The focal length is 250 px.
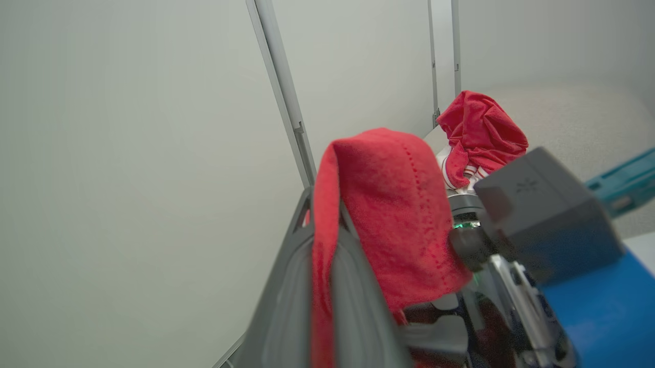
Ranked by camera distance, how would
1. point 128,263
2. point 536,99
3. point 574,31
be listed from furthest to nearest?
point 574,31 → point 536,99 → point 128,263

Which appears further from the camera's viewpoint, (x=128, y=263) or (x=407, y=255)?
(x=128, y=263)

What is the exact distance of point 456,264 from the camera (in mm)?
87

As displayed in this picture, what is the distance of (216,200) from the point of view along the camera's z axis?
556mm

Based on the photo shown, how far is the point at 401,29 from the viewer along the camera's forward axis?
111.5cm

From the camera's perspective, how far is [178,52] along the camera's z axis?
471 millimetres

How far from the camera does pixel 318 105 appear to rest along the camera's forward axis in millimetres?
777

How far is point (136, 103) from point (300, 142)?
401 mm

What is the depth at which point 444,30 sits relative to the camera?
1345 mm

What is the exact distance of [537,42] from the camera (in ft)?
3.398

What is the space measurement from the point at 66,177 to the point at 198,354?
45.8 centimetres

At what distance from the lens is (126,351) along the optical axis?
446 mm

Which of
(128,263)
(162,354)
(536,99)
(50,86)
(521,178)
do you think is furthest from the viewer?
(536,99)

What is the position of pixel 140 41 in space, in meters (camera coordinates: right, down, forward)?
(-0.323, -0.235, 0.422)

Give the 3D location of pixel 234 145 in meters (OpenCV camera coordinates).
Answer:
(-0.211, -0.071, 0.578)

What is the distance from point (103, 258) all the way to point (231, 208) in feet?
0.801

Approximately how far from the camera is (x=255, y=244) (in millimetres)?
646

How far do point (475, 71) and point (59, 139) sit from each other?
5.277 ft

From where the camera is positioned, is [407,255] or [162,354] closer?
[407,255]

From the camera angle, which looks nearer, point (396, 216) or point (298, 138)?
point (396, 216)

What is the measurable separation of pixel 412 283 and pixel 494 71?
1521 millimetres

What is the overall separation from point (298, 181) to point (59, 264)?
513mm

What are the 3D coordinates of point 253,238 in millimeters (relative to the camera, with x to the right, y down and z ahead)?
(-187, 158, 640)
